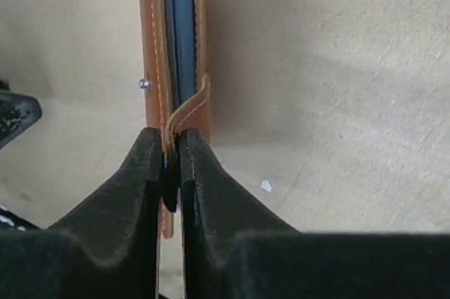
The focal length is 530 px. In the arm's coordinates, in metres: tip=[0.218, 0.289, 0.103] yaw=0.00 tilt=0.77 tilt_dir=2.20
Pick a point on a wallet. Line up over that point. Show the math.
Wallet: pixel (174, 82)
Spot straight below the gripper: (278, 64)
Offset right in the picture ≈ -0.004 m
Offset up in the picture ≈ 0.013 m (as if seen from straight overhead; perspective puts the point's pixel below the landing spot)
Picture right, in the arm's axes = (cos(yaw), sin(yaw)) = (cos(0.00), sin(0.00)) = (1.000, 0.000)
Picture up, in the arm's axes = (-sin(yaw), cos(yaw)) = (0.000, 1.000)
Move = offset right · picture right + offset up · picture up = -0.004 · (1.000, 0.000) + 0.013 · (0.000, 1.000) = (-0.004, 0.013) m
New position = tip + move = (0.218, 0.289) + (-0.004, 0.013) = (0.214, 0.302) m
Length of the move = √((-0.004)² + 0.013²) = 0.014 m
Already lined up (within 0.02 m)? 0.014 < 0.02, so yes
